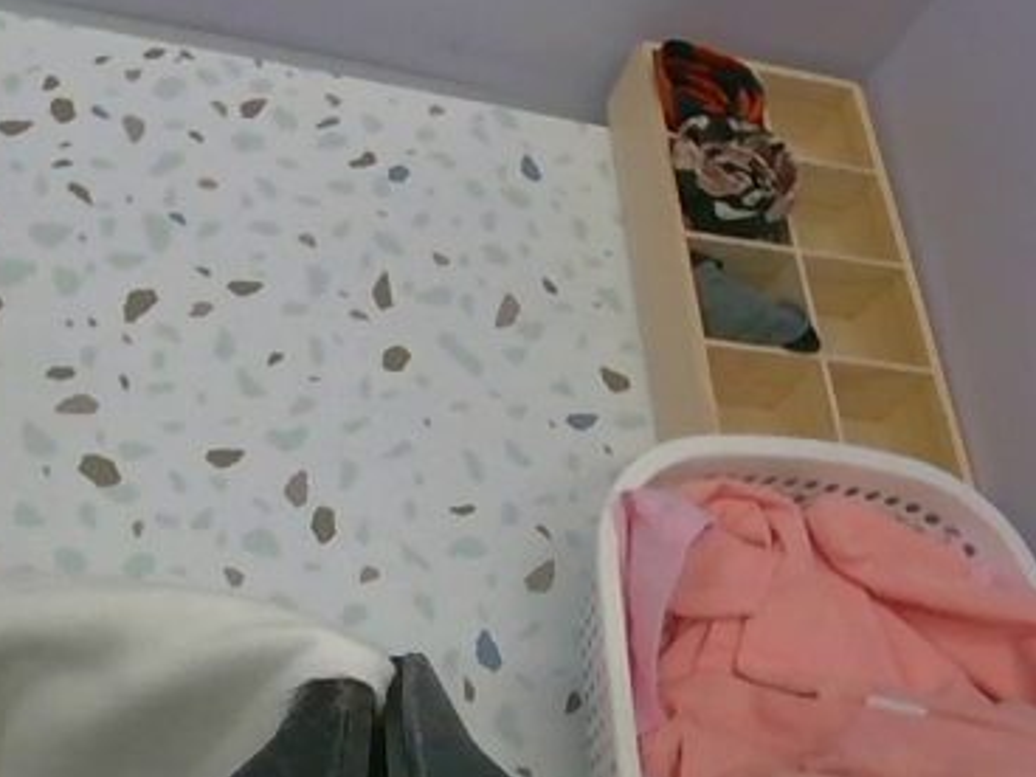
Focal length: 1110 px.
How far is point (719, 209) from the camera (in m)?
0.63
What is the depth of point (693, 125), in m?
0.65
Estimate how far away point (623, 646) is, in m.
0.46
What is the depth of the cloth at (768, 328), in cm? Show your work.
Real size ≈ 7.1 cm
Edge pixels: (697, 290), (811, 351)
Size in the image = √((811 − 697)² + (351 − 290)²) = 129 px
Distance = focal length × real size / size in the image = 1110 × 7.1 / 129 = 61.1 cm
